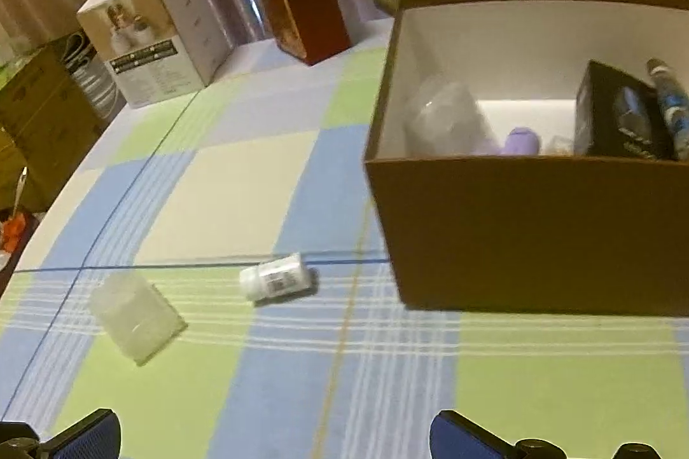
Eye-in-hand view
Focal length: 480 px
How long is the small white bottle in reality? Answer in a sentence. -> The real-world length of the small white bottle comes to approximately 0.052 m.
I'm curious how wide the small white bottle is. Answer in a sentence. -> The span of the small white bottle from edge to edge is 0.028 m.
Which is the more distant of the brown box and the small white bottle? Answer in a sentence. -> Seen from the camera, of the brown box and the small white bottle the further one is the small white bottle.
In this picture, how far from the camera is the purple tube? Answer in a sentence. -> Measured from the camera, the purple tube is 0.309 m away.
From the camera, how far is the black carton? Answer in a sentence. -> Seen from the camera, the black carton lies at a depth of 0.255 m.
